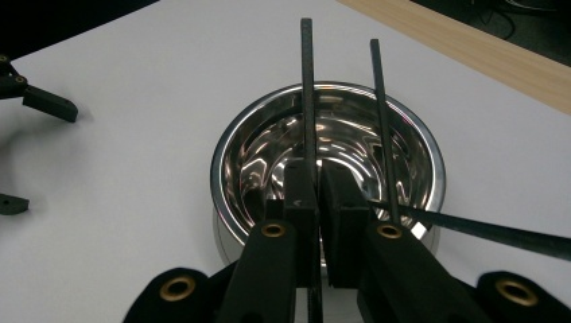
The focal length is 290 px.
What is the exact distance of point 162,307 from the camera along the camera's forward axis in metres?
0.051

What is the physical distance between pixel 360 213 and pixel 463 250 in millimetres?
161

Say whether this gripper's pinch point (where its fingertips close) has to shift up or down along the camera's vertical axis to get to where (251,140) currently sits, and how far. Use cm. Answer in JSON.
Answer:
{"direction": "up", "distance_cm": 2.1}

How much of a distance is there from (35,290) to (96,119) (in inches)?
6.22

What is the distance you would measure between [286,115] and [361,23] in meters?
0.198

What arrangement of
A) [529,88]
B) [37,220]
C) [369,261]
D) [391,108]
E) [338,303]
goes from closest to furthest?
[369,261]
[338,303]
[391,108]
[37,220]
[529,88]

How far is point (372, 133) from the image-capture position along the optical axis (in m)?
0.208

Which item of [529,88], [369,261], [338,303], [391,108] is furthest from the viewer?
[529,88]

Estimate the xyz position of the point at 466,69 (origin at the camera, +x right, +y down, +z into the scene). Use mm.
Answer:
(178, -90, 284)

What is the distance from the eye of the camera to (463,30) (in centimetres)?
35.5

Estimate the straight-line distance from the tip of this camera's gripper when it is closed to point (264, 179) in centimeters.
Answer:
10.2

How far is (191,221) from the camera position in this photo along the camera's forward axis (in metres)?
0.218

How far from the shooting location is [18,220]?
231mm

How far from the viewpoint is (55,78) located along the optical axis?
330 millimetres

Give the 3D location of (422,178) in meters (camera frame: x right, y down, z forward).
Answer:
(0.081, 0.010, 0.171)

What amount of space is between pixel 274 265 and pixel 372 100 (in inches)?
6.75

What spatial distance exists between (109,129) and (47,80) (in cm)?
13.1

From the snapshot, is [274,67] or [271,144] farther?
[274,67]

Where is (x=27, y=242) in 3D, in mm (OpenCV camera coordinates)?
(-194, 62, 219)

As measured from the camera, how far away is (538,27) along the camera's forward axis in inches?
55.38

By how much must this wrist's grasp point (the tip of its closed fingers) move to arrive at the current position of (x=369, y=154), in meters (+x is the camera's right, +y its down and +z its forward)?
(0.052, -0.012, 0.098)

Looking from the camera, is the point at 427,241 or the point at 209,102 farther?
the point at 209,102

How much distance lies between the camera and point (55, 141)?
27.5 centimetres

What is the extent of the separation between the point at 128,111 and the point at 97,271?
15.6 centimetres

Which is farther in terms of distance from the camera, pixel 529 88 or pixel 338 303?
pixel 529 88

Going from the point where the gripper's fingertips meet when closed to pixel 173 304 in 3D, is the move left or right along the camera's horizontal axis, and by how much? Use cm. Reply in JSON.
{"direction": "left", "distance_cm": 2.9}

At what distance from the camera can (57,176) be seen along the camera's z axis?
251 millimetres
